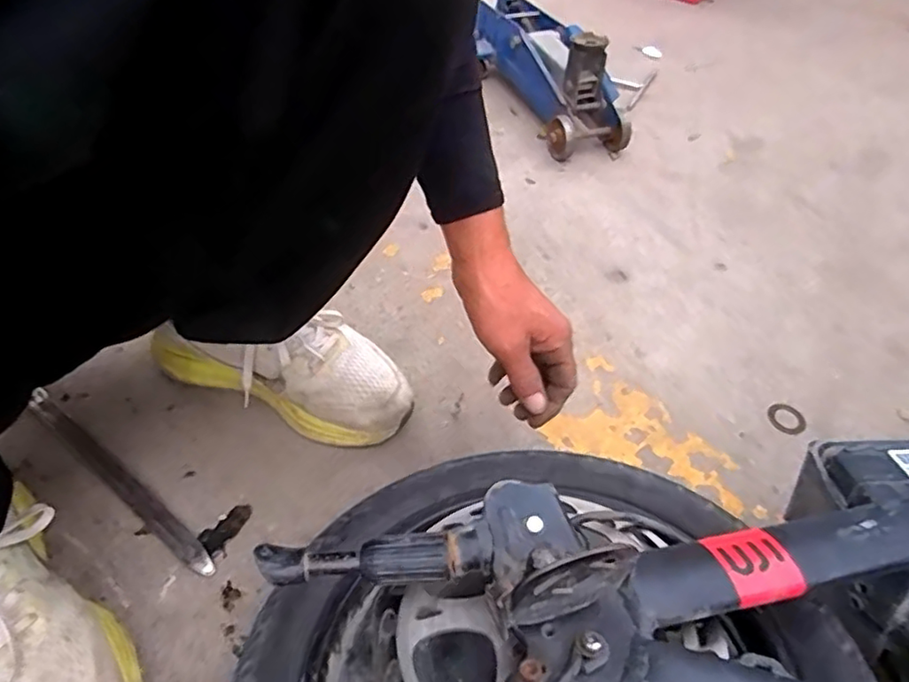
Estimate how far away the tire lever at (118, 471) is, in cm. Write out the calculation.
Edges: (33, 393), (214, 574)
Actual size ≈ 22.0 cm
Apparent size = √((214 - 33)² + (574 - 393)²) = 256 px
Focal length ≈ 610 px
Distance = focal length · actual size / apparent size = 610 · 22.0 / 256 = 52.4 cm
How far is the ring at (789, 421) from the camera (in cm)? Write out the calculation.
Edges: (767, 409), (805, 429)
Actual size ≈ 4.4 cm
Apparent size = √((805 - 767)² + (429 - 409)²) = 43 px
Distance = focal length · actual size / apparent size = 610 · 4.4 / 43 = 62.4 cm
